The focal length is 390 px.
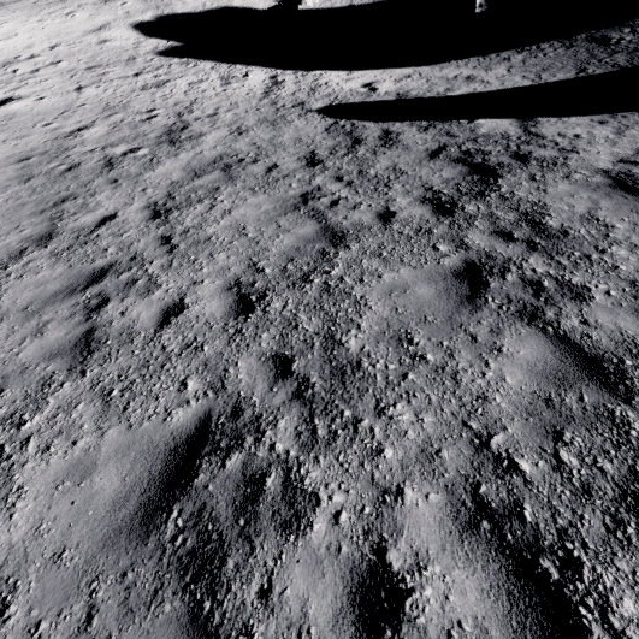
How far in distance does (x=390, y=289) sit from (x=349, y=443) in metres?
2.36

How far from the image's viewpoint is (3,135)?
12480mm

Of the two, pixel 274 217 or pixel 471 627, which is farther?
pixel 274 217

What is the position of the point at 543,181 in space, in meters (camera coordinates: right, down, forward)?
(4.32, -2.70, 7.52)

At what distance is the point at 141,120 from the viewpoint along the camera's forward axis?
13498 mm

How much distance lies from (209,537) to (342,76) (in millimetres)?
20345

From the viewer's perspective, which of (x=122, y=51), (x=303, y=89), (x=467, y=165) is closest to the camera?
(x=467, y=165)

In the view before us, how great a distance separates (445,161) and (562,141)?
288cm

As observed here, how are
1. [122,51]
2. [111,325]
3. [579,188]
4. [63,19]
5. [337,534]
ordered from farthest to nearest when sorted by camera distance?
[63,19]
[122,51]
[579,188]
[111,325]
[337,534]

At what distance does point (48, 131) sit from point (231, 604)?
15.9 metres

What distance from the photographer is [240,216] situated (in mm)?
7553

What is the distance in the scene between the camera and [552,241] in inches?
227

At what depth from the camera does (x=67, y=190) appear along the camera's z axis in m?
9.22

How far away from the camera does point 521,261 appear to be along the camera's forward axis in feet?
17.9

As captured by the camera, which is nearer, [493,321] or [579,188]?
[493,321]

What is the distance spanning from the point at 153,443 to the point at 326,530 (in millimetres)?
1855

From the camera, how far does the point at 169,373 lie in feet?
14.5

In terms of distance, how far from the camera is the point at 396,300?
5017mm

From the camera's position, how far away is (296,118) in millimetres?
13183

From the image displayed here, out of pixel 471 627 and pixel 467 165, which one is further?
pixel 467 165

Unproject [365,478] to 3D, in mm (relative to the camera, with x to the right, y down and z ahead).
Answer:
(371, 1298, 3276)

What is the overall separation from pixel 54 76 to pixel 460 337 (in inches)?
893

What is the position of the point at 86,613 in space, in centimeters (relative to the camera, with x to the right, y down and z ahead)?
(-163, 204, 274)
